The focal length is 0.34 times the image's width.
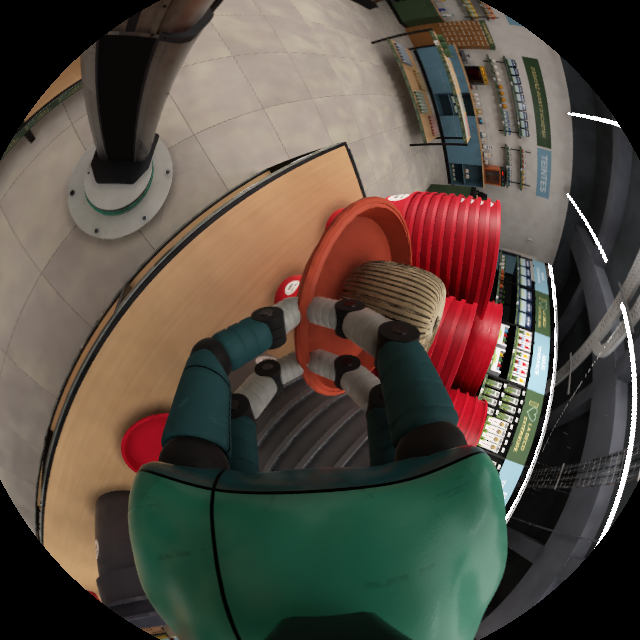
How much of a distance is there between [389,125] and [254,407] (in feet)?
9.00

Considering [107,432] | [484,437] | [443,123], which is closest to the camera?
[107,432]

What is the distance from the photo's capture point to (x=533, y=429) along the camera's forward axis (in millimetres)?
1538

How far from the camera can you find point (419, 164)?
232.0cm

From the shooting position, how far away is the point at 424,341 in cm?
13.2

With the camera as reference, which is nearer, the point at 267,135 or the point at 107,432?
the point at 107,432

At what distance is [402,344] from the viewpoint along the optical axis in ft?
0.24

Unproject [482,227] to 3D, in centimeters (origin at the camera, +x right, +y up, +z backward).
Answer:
(31.2, 17.8, -30.4)

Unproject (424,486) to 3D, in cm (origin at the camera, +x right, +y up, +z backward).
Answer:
(1.7, -2.7, -2.5)

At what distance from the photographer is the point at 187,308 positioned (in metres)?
0.39

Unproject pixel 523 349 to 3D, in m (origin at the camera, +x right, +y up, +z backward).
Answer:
(3.123, -0.453, -2.236)

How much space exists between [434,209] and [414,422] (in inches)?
18.27

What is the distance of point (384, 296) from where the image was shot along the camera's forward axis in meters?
0.14

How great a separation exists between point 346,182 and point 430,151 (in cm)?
361.5

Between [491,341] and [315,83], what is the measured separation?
1.88m

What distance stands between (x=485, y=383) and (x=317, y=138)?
3.34 meters

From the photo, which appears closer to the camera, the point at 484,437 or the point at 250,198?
the point at 250,198

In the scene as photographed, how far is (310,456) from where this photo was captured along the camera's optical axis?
0.20m

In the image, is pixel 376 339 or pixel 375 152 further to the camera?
pixel 375 152

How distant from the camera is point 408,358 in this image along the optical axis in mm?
65

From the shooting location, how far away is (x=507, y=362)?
8.082 ft

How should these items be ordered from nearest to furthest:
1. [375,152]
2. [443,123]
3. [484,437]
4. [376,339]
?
[376,339] → [375,152] → [484,437] → [443,123]

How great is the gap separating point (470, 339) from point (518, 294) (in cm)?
382.7
